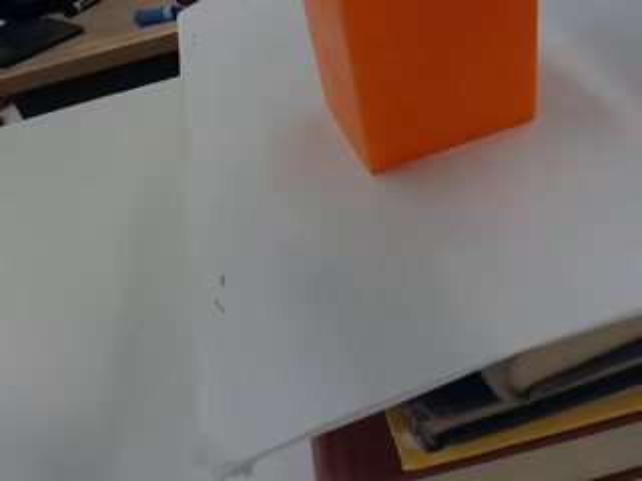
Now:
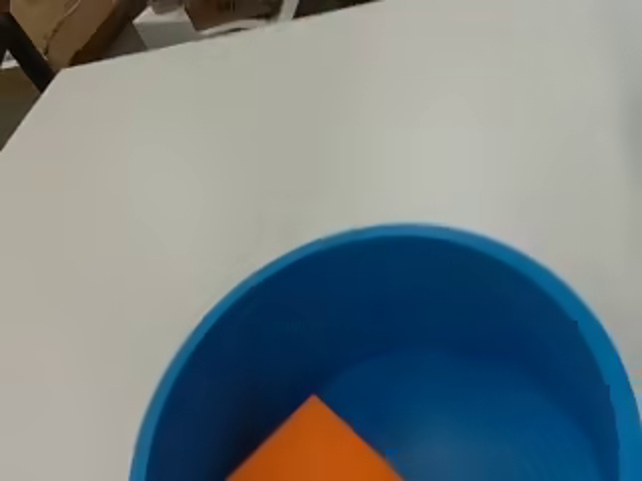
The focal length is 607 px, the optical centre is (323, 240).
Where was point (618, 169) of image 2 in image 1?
[110, 258]
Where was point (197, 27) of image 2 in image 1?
out of view
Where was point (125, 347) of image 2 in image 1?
out of view
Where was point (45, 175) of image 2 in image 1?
out of view
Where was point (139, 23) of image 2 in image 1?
out of view
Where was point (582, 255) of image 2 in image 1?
[44, 357]
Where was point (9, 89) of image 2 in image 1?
out of view
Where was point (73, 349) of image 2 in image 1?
out of view
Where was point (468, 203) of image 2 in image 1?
out of view
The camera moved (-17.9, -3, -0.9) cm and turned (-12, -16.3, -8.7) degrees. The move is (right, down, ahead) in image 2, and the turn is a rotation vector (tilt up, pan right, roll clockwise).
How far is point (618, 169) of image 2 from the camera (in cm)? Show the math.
Match in image 1: (110, 258)
Lens distortion: small
Corrected for the turn = (110, 258) rotated by (12, 16.3, 8.7) degrees = (298, 113)
Disparity in x = 298 − 618 = -320 px
Pixels from centre = 298 − 323 = -25 px
Depth = (focal length × move right − pixels from centre × move ahead) ÷ disparity = (607 × (-17.9) − (-25) × (-0.9)) ÷ (-320) = (-10865.3 − 22.5) ÷ (-320) = -10887.8 ÷ (-320) = 34.0 cm
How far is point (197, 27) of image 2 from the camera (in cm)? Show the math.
Match in image 1: out of view, so can't triangulate
Depth by eye ≈ 130.8 cm
